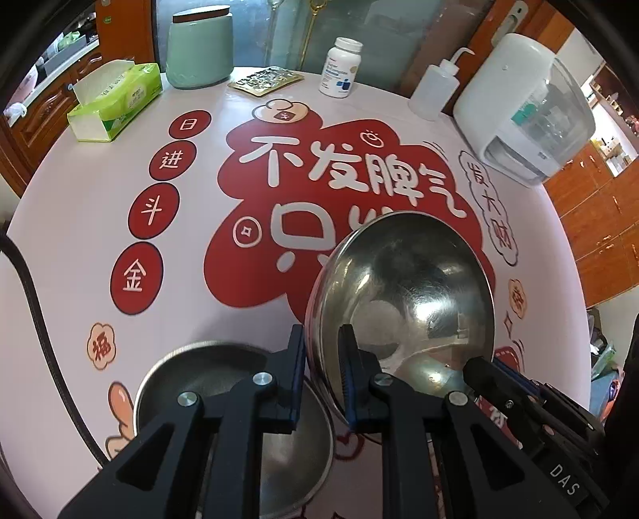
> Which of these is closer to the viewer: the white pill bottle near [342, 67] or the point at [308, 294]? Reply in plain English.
The point at [308, 294] sits closer.
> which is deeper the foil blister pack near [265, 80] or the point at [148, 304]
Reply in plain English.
The foil blister pack near [265, 80], I'd say.
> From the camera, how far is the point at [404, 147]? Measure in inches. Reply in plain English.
I'd say 11.9 inches.
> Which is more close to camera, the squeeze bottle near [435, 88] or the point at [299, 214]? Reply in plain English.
The point at [299, 214], I think.
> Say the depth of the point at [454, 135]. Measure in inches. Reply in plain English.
Maybe 14.5 inches.
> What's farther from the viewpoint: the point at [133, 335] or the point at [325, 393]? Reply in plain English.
My answer is the point at [133, 335].
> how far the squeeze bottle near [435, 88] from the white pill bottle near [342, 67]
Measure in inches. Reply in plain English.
I get 6.7 inches.
